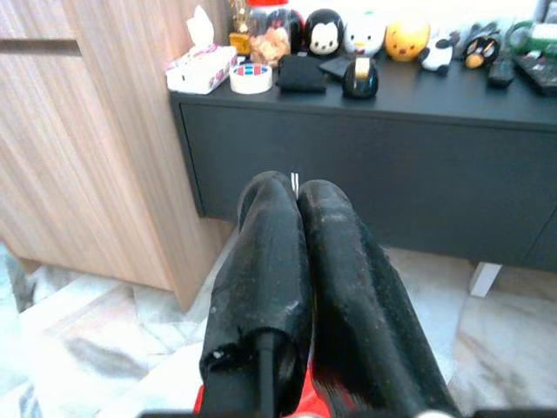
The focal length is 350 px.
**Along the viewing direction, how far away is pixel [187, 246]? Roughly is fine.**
36in.

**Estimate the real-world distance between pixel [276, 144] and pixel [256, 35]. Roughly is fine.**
12in.

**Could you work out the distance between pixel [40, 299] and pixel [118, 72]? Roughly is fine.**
31in.

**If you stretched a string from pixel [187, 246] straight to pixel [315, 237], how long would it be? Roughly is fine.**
35in.

